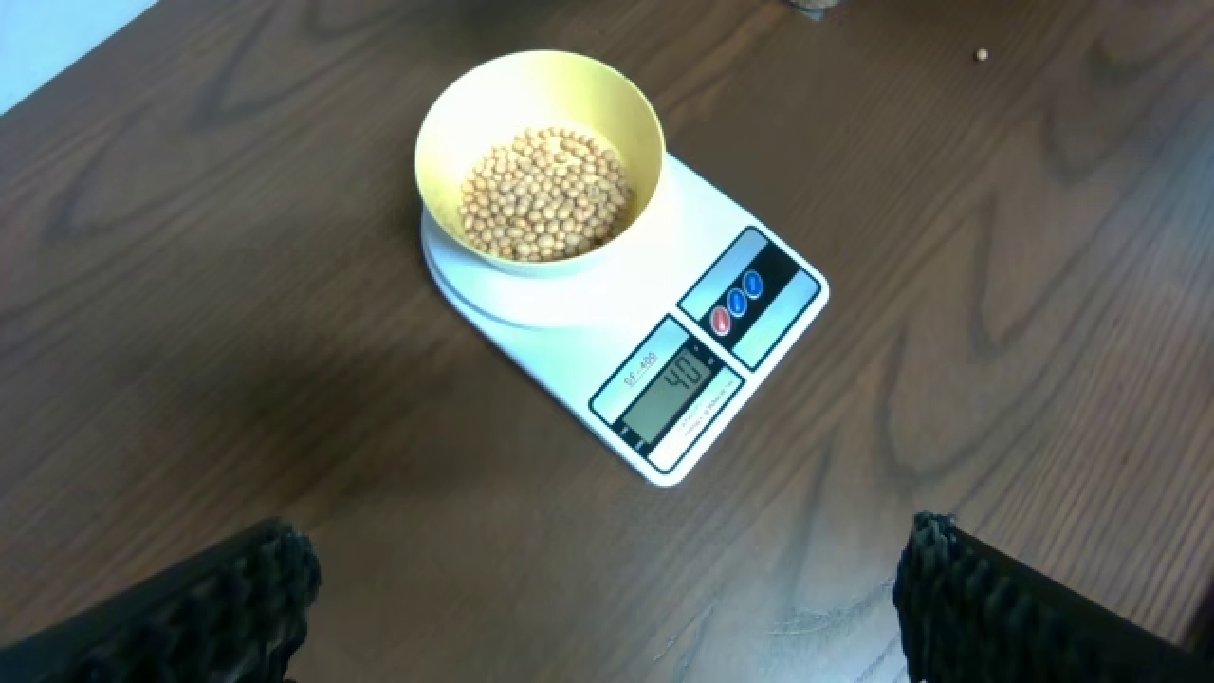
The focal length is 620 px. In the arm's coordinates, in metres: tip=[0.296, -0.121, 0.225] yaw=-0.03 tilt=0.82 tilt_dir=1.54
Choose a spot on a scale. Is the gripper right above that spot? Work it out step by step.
Scale: pixel (651, 338)
Where the gripper would land: (609, 571)
Error right in the picture ~ 0.021 m
Error up in the picture ~ 0.116 m
Picture right, in the arm's axes = (cos(yaw), sin(yaw)) = (cos(-0.03), sin(-0.03)) = (1.000, -0.030)
Picture up, in the arm's axes = (-sin(yaw), cos(yaw)) = (0.030, 1.000)
Move = error right * picture right + error up * picture up = 0.021 * (1.000, -0.030) + 0.116 * (0.030, 1.000) = (0.024, 0.115) m
New position = tip + move = (0.296, -0.121) + (0.024, 0.115) = (0.320, -0.006) m
Length of the move = sqrt(0.024**2 + 0.115**2) = 0.117 m
Lined up (within 0.02 m)? 0.117 >= 0.02, so no
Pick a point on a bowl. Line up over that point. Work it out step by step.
Bowl: pixel (537, 88)
Where the gripper would land: (609, 571)
Error right in the picture ~ -0.040 m
Error up in the picture ~ 0.235 m
Picture right, in the arm's axes = (cos(yaw), sin(yaw)) = (cos(-0.03), sin(-0.03)) = (1.000, -0.030)
Picture up, in the arm's axes = (-sin(yaw), cos(yaw)) = (0.030, 1.000)
Move = error right * picture right + error up * picture up = -0.040 * (1.000, -0.030) + 0.235 * (0.030, 1.000) = (-0.033, 0.236) m
New position = tip + move = (0.296, -0.121) + (-0.033, 0.236) = (0.263, 0.115) m
Length of the move = sqrt((-0.033)**2 + 0.236**2) = 0.238 m
Already lined up (within 0.02 m)? 0.238 >= 0.02, so no
